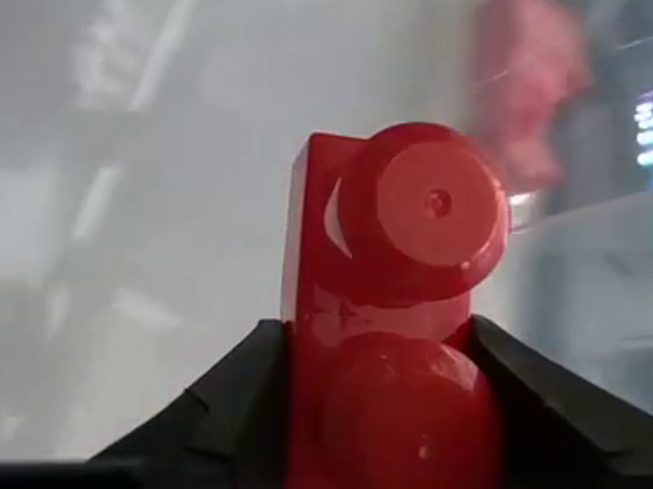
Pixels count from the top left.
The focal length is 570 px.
Along the viewing direction, how far away is the red block at (x=389, y=319) (meters)? Return JSON.
Answer: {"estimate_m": 0.096}
need distance the spot at (x=242, y=189) to the red block at (x=389, y=319)
Answer in meters. Return JSON.
Answer: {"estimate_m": 0.161}
What's the camera's distance to the spot at (x=203, y=169) (meters)? Return JSON.
Answer: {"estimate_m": 0.233}
How much distance separates the camera from the spot at (x=27, y=148) (meters)? Return JSON.
Answer: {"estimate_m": 0.186}
Which of the spot at (x=354, y=30) and the spot at (x=442, y=227) is at the front, depth-wise? Return JSON.
Answer: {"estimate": "spot at (x=442, y=227)"}
Please report the distance between the lens and the spot at (x=242, y=189). Answer in meters. Return JSON.
Answer: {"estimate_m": 0.245}
How far is the spot at (x=497, y=201) from me, looking through this camera (meters)? Return JSON.
Answer: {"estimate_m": 0.088}
